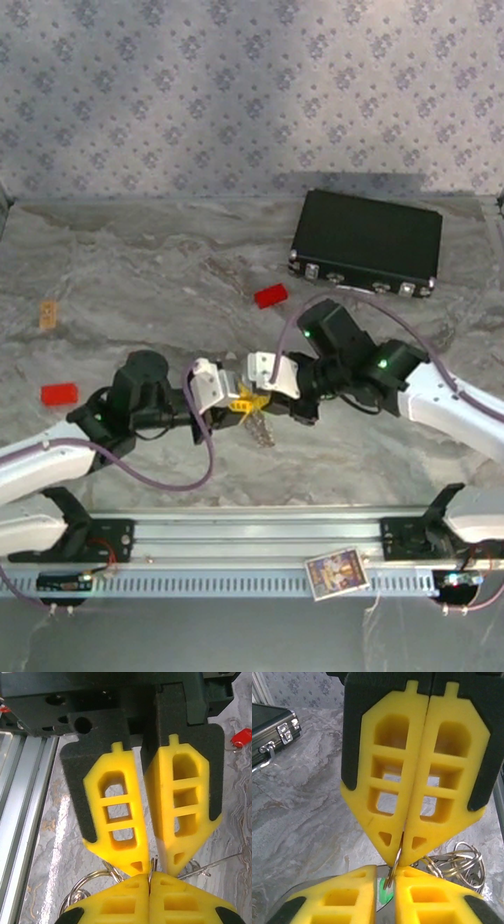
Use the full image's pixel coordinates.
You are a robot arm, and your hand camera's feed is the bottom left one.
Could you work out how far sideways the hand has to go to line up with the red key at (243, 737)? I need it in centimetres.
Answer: right by 15.1
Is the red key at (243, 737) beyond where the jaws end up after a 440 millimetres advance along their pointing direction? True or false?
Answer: False
